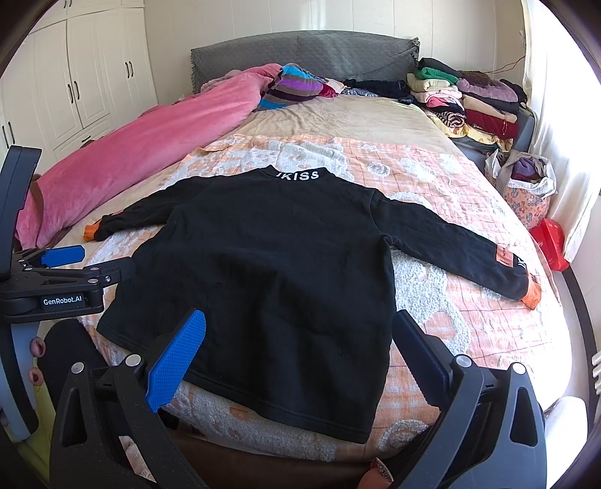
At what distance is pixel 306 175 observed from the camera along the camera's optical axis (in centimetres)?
48.0

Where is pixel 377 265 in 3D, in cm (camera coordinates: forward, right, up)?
(30.4, 10.9, -2.4)

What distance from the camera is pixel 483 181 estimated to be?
1.722ft

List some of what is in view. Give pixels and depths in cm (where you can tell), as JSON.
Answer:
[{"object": "grey headboard", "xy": [301, 49], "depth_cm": 147.8}, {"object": "floral bag", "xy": [524, 188]}, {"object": "red bag", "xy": [550, 241]}, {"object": "orange cuff", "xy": [532, 293]}]

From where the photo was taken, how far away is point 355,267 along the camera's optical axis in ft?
1.01

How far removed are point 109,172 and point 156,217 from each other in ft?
1.18

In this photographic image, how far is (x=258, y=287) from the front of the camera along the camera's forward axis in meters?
0.28

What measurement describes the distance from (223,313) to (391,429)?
243 mm

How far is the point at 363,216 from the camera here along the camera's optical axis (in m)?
0.40

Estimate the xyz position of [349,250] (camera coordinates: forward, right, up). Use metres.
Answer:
(0.338, 0.075, -0.004)

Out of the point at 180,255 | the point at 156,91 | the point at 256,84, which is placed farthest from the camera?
the point at 156,91

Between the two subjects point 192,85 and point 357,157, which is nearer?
point 357,157

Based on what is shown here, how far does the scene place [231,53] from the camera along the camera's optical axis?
5.048ft

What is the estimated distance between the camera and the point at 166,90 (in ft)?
6.52

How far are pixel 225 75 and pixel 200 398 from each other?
2204 mm

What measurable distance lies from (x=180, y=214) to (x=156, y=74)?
9.572ft

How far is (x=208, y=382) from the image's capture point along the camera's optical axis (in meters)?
0.22
